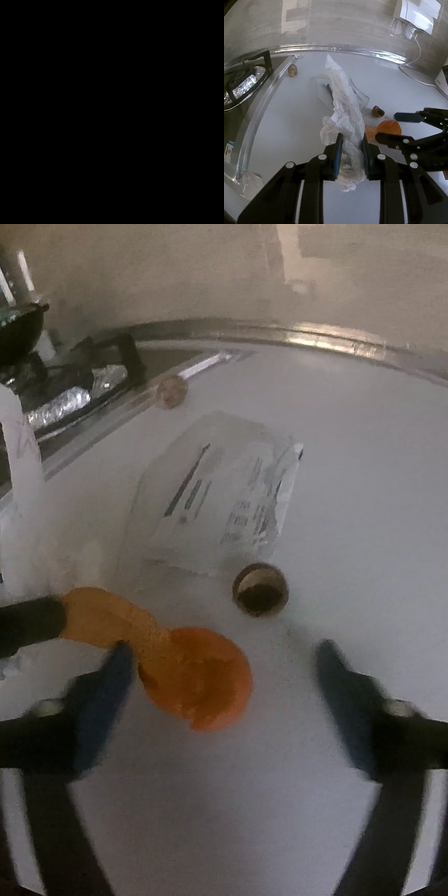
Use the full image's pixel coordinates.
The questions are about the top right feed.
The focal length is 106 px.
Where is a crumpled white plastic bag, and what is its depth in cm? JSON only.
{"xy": [346, 107], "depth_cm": 12.2}
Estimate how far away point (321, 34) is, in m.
0.330
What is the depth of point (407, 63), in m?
0.446
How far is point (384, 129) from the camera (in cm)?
15.0
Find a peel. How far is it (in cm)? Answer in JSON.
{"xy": [389, 128], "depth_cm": 14.9}
